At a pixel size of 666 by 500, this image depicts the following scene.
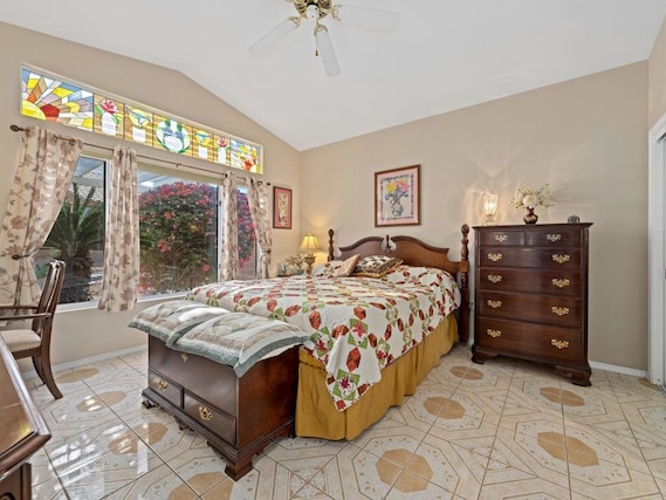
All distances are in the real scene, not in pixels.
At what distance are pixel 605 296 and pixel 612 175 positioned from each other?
1141 mm

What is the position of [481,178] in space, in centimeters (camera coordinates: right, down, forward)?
(172, -82, 343)

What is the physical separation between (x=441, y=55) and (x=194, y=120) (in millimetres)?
2978

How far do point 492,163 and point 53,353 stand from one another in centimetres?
481

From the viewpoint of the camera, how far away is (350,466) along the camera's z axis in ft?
5.37

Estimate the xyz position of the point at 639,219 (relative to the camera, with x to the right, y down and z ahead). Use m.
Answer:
(2.75, -0.27, 2.62)

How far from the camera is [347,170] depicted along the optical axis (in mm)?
4619

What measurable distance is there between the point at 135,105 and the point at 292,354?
3343 mm

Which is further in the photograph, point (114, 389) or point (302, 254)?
point (302, 254)

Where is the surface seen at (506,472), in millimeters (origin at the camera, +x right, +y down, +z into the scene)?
(911, 1164, 1558)

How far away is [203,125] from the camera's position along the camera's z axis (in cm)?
398

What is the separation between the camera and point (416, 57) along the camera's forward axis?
296cm

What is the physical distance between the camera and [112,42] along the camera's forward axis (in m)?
3.11

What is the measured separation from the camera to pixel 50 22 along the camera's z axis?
2773 millimetres

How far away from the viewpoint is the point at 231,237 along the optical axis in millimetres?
4146

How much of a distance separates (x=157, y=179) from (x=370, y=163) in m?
2.74

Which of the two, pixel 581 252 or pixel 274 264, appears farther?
pixel 274 264

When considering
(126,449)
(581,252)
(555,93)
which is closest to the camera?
(126,449)

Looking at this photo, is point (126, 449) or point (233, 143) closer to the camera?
point (126, 449)

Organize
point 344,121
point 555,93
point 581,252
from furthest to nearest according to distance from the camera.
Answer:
point 344,121 → point 555,93 → point 581,252

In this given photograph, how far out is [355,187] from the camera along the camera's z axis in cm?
453

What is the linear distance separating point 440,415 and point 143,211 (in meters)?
3.66

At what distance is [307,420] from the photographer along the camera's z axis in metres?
1.86
